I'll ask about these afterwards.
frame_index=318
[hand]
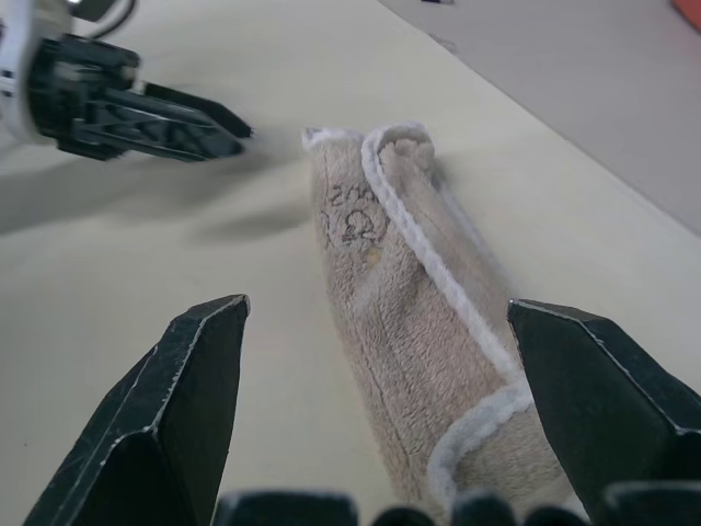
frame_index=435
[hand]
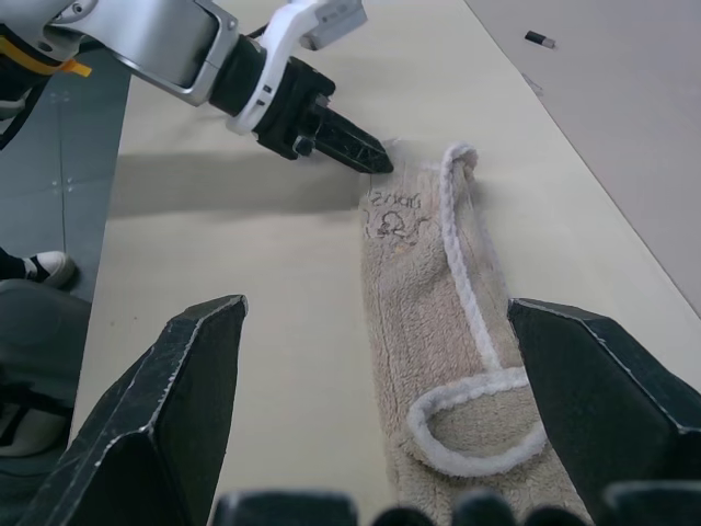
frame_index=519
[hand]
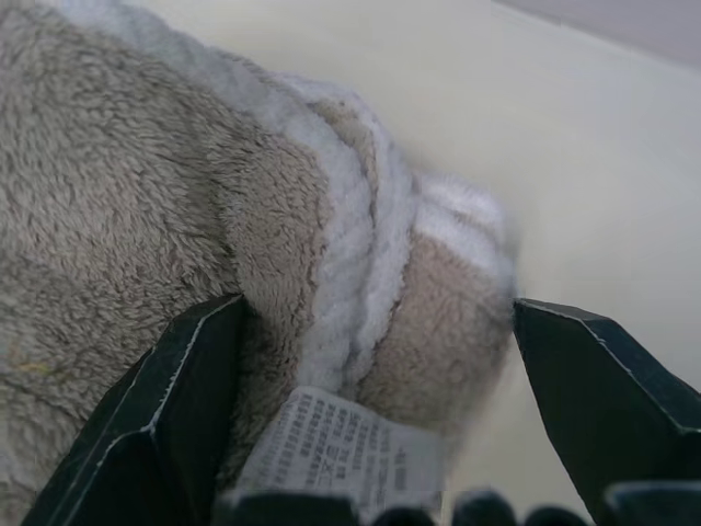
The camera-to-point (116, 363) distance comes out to 84 mm.
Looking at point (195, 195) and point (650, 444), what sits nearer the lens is point (650, 444).
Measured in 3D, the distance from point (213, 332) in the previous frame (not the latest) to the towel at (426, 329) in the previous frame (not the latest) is 192 mm.
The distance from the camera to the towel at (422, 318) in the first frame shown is 209 mm.
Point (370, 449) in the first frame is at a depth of 176 mm.
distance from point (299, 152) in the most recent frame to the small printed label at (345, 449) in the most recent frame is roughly 59 mm
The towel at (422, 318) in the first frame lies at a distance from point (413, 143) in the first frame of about 121 mm.
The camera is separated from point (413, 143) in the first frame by 274 mm.
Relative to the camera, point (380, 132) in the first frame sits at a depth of 261 mm.
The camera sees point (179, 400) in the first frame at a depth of 63 mm.
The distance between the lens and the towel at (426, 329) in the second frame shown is 255 mm.
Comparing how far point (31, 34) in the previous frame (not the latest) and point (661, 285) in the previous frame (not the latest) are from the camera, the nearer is point (31, 34) in the previous frame (not the latest).
